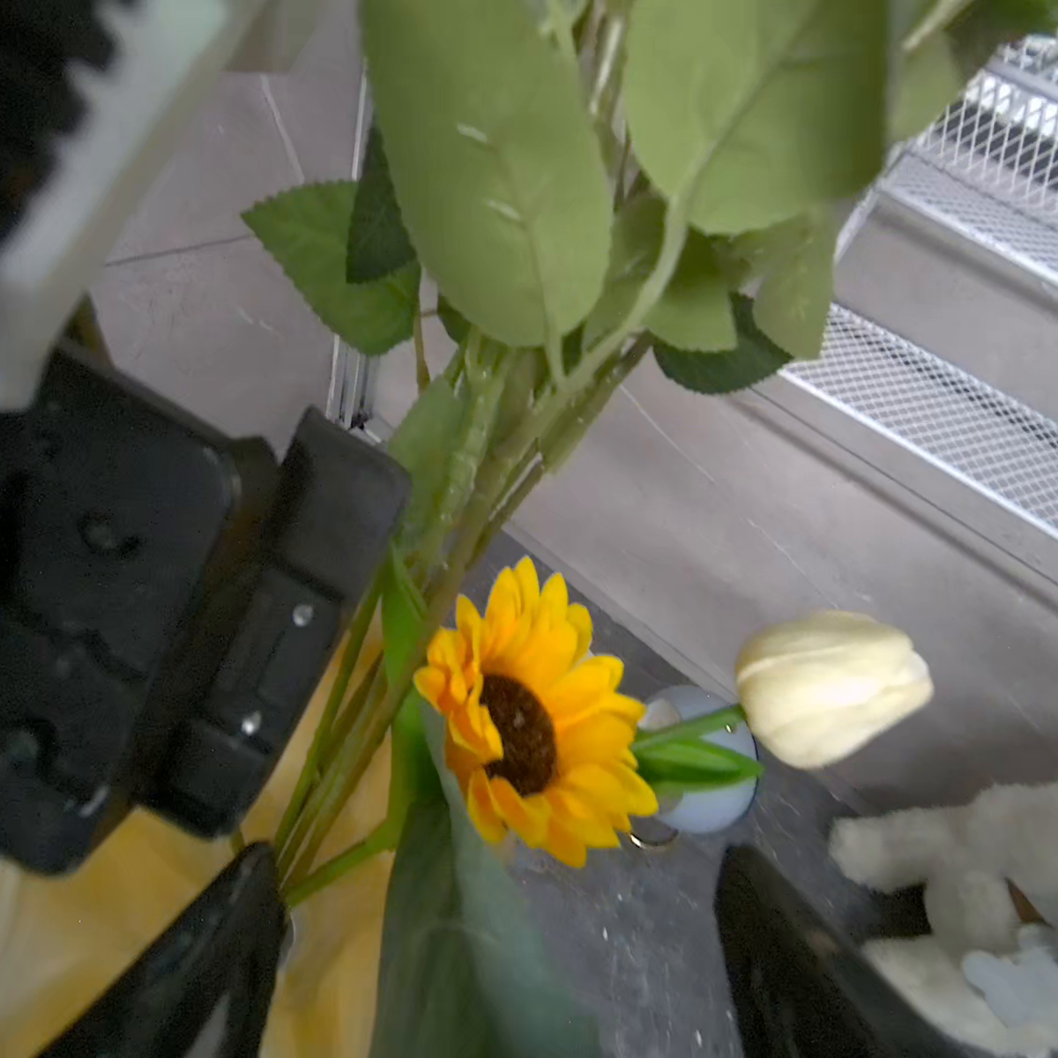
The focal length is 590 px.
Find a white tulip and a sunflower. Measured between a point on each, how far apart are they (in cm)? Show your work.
White tulip: at (833, 674), depth ~ 15.7 cm
Sunflower: at (533, 707), depth ~ 15.5 cm
Offset in the image plane ~ 8.0 cm
Depth offset = 15.7 - 15.5 = 0.2 cm
Straight-line distance = sqrt(offset in the image plane**2 + depth offset**2) = sqrt(8.0**2 + 0.2**2) = 8.0 cm
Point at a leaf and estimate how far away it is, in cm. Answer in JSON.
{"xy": [503, 196], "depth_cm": 8.3}
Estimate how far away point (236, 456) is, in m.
0.071
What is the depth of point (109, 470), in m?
0.068
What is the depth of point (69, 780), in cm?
7.5
